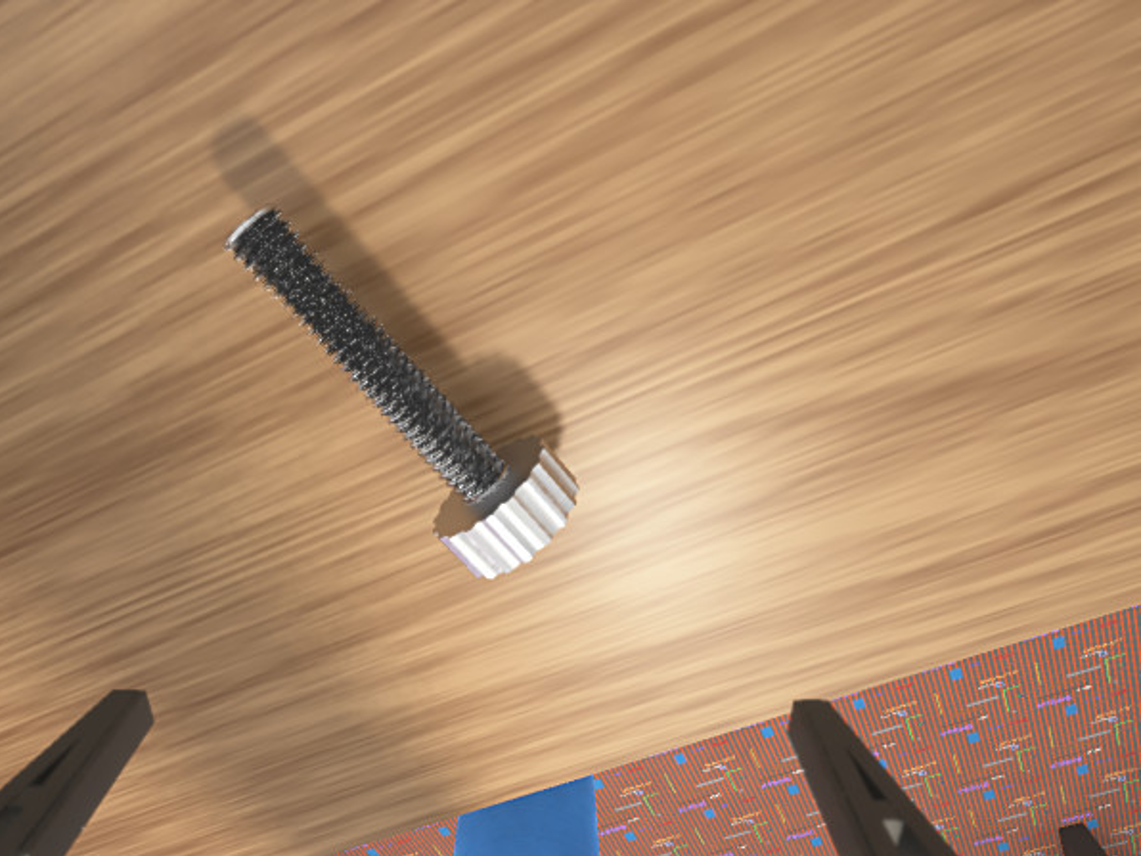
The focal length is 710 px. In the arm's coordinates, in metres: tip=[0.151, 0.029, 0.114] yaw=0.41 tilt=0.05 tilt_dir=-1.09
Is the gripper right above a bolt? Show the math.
Bolt: at (491, 489)
Where the gripper would land: (510, 356)
Offset right in the picture ~ -0.006 m
Offset up in the picture ~ -0.033 m
Picture right, in the arm's axes = (cos(yaw), sin(yaw)) = (cos(0.41), sin(0.41)) = (0.917, 0.399)
Picture up, in the arm's axes = (-sin(yaw), cos(yaw)) = (-0.399, 0.917)
Move = offset right * picture right + offset up * picture up = -0.006 * (0.917, 0.399) + (-0.033) * (-0.399, 0.917) = (0.008, -0.033) m
New position = tip + move = (0.151, 0.029) + (0.008, -0.033) = (0.159, -0.004) m
Distance to move = sqrt(0.008**2 + (-0.033)**2) = 0.034 m
Lined up (within 0.02 m)? 0.034 >= 0.02, so no
